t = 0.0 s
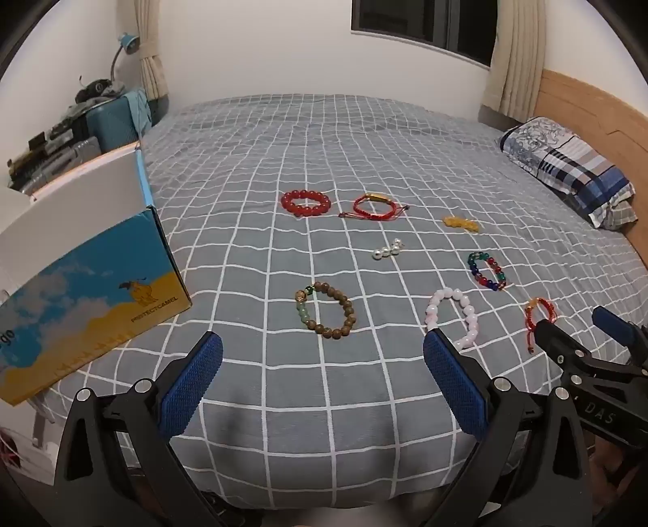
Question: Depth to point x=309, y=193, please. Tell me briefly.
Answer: Close to 386 millimeters.

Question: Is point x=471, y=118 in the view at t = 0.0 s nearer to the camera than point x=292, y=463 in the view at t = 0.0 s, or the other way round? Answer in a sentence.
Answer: It looks like point x=292, y=463 in the view at t = 0.0 s is nearer.

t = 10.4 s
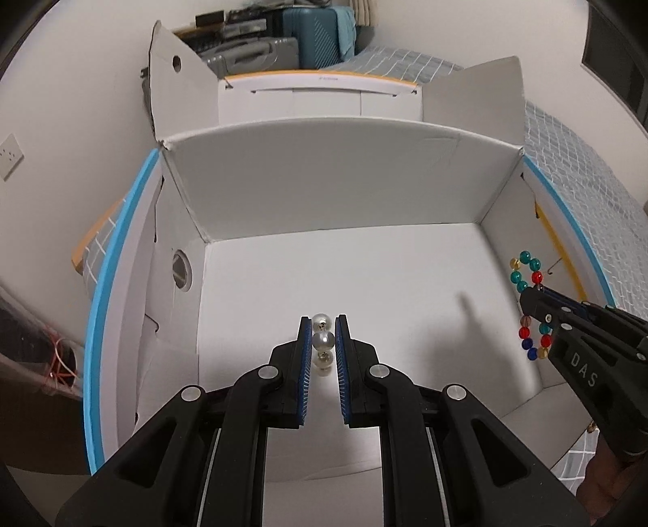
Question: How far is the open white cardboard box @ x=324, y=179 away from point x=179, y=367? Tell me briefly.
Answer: About 182 millimeters, straight-line.

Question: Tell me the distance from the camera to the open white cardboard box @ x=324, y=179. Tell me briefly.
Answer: Somewhere near 195 millimeters.

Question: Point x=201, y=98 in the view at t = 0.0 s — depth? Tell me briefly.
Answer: About 958 millimeters.

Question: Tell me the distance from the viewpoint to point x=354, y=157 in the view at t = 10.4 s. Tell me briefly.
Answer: Roughly 181 millimeters from the viewpoint.

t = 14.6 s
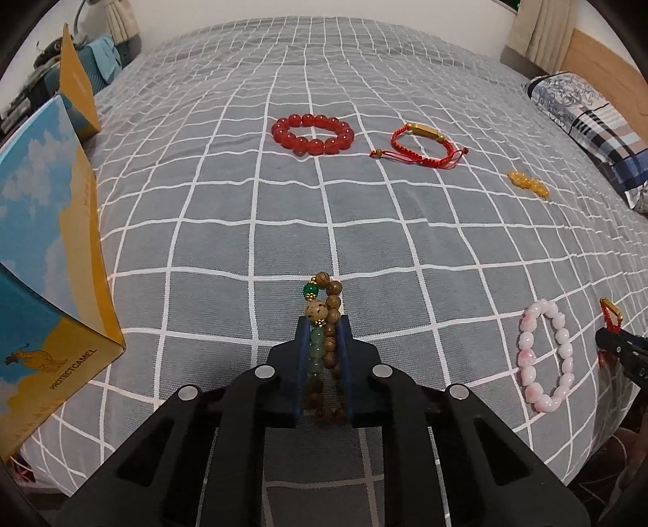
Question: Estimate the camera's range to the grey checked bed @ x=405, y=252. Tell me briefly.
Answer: Roughly 147 millimeters.

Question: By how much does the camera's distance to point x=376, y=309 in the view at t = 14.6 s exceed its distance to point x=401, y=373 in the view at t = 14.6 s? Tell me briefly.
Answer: Estimated 54 millimeters.

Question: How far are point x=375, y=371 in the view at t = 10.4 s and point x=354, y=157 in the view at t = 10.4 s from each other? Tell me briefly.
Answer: About 161 millimeters apart.

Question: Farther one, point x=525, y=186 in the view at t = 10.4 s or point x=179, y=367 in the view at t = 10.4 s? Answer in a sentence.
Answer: My answer is point x=525, y=186 in the view at t = 10.4 s.

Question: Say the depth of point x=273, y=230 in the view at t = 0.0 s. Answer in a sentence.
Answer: The camera is 313 millimeters from point x=273, y=230 in the view at t = 0.0 s.

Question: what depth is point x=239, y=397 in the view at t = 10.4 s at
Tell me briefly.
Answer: Depth: 61 millimeters.

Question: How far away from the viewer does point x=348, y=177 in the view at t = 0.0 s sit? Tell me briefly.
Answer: It's roughly 449 millimeters from the lens.

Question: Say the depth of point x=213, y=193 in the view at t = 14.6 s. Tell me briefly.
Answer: Maybe 157 millimeters.

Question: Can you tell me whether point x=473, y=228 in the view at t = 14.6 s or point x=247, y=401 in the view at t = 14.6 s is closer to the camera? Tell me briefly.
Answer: Going with point x=247, y=401 in the view at t = 14.6 s.

